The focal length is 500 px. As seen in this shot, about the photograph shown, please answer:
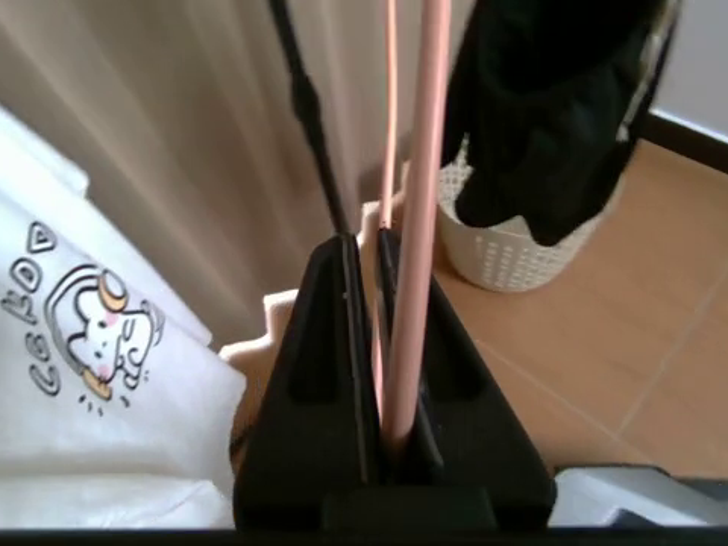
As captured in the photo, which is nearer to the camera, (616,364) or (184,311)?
(184,311)

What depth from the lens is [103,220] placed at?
610mm

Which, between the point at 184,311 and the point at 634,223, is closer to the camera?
the point at 184,311

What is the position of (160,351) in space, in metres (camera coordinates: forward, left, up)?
(0.652, 0.276, -0.106)

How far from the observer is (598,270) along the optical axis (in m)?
1.317

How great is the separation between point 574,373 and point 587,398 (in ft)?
0.199

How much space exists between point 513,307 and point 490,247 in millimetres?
261

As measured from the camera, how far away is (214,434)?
81.8 centimetres

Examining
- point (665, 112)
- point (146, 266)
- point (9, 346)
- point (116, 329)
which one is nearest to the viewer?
point (9, 346)

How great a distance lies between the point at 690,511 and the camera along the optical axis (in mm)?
787

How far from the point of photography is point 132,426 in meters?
0.553

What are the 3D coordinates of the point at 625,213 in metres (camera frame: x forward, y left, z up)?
(1.395, -0.712, 0.164)

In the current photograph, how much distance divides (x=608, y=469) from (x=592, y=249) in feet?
2.194

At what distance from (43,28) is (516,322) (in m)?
1.125

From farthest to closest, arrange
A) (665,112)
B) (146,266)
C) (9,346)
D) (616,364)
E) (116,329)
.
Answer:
(665,112) > (616,364) > (146,266) > (116,329) > (9,346)

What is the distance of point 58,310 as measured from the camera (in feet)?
1.557

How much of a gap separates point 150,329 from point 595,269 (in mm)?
1119

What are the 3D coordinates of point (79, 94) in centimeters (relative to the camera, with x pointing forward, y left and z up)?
(57.7, 34.7, 21.9)

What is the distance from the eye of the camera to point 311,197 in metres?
1.230

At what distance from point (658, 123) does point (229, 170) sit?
1257mm

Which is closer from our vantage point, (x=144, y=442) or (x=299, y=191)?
(x=144, y=442)

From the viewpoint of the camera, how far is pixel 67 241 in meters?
0.497

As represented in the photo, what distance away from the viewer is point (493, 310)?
51.02 inches
